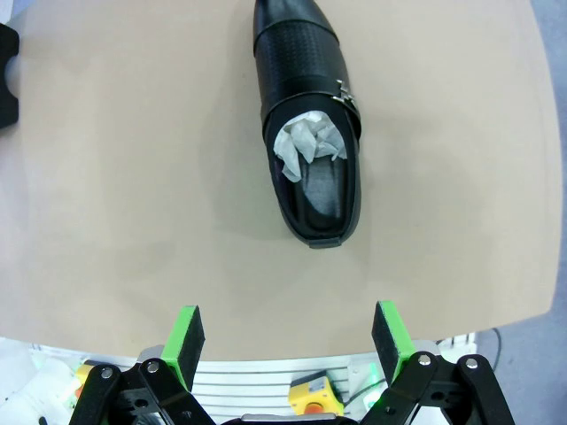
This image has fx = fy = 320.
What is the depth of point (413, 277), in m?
0.345
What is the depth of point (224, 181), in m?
0.347
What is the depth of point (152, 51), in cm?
32.5
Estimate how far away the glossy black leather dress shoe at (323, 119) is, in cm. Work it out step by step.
Actual span ≈ 7.9 cm
Edges: (262, 127), (359, 116)
Span in pixels = √((359 − 262)² + (127 − 116)²) = 98 px
Depth = focal length × actual span / span in pixels = 320 × 7.9 / 98 = 25.8 cm
